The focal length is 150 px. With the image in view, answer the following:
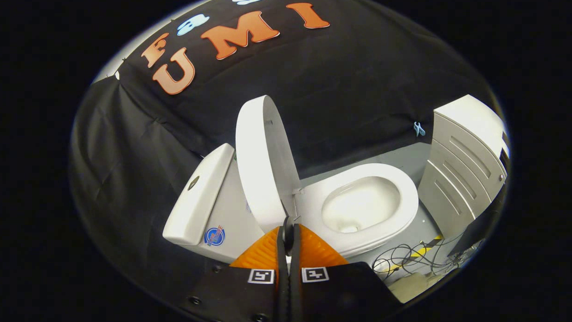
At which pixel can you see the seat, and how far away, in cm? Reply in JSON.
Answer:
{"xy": [407, 198], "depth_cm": 30.4}

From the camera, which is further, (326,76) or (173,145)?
(173,145)

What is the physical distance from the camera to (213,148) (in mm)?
1042

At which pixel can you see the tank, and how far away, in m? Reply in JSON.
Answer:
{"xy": [199, 198], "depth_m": 0.247}

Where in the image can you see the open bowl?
(358,205)

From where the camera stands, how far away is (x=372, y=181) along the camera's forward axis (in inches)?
16.96

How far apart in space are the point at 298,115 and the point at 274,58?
1.378 ft

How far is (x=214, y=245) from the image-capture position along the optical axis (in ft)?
0.725

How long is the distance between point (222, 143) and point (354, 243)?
40.10 inches

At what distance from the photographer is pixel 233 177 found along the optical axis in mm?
390

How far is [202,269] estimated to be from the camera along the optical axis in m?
0.600

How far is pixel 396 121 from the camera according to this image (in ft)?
2.867

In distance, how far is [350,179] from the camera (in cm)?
45.0

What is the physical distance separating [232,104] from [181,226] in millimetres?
814

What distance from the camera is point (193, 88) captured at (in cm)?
69.0

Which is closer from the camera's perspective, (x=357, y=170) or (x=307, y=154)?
(x=357, y=170)

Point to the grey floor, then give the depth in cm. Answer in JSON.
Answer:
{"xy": [395, 156], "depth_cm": 93.2}

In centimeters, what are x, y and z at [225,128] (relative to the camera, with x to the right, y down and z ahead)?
(-39.9, -24.8, 92.4)

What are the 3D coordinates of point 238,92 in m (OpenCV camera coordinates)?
(-0.268, -0.450, 0.753)

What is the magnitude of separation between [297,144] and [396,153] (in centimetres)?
78.5

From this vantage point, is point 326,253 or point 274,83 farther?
point 274,83
